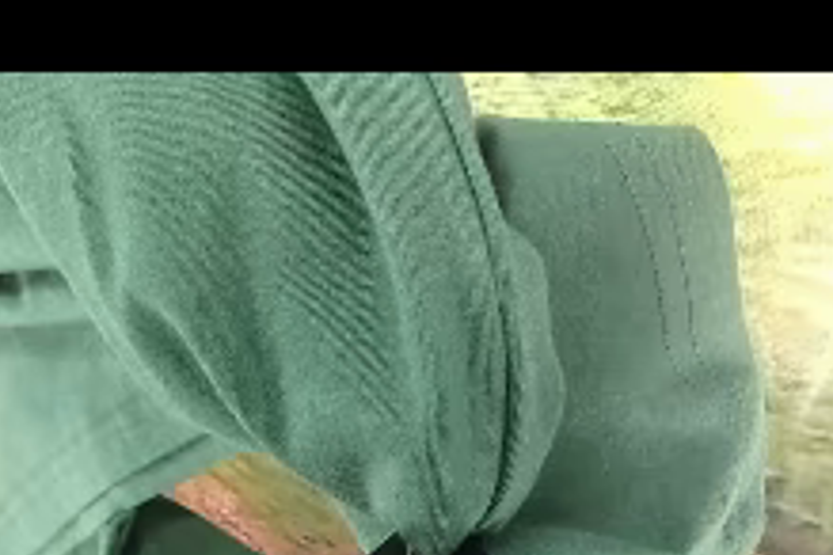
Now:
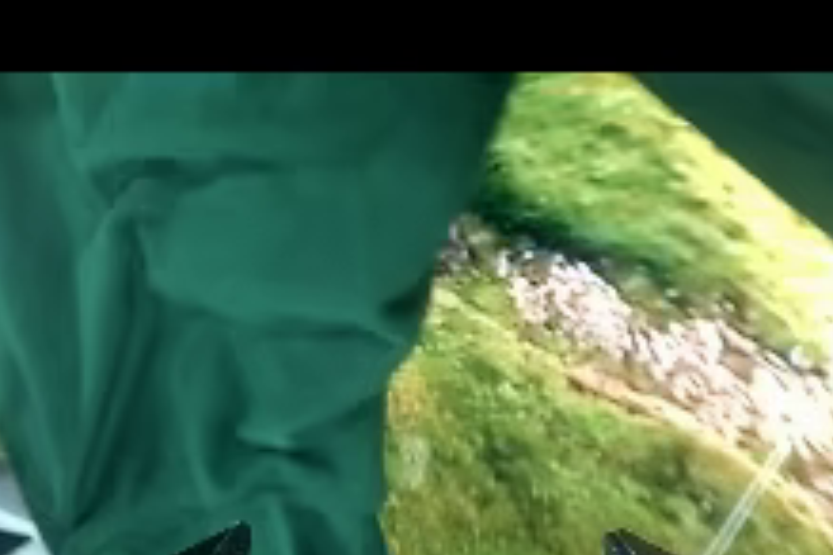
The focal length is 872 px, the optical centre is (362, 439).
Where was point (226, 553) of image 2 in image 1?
on the gripper
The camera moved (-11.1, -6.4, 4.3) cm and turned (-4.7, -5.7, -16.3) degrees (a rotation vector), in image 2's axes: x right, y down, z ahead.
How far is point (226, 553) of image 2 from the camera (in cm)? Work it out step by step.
In image 1: it moves with the camera, so can't triangulate
Estimated depth ≈ 15.6 cm
